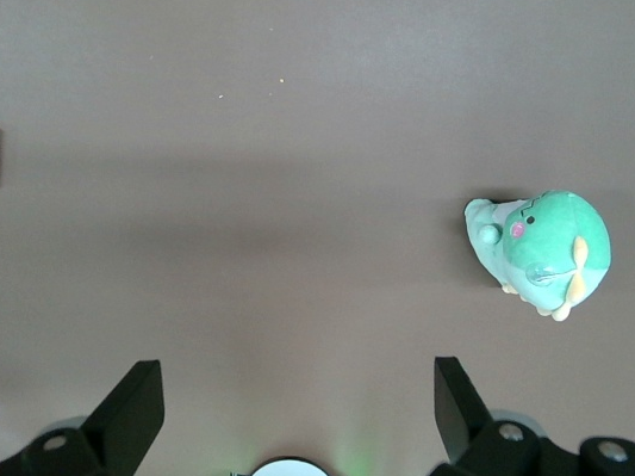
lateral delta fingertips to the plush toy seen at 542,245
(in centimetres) right 22.3
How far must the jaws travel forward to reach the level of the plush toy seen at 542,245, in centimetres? 28.4
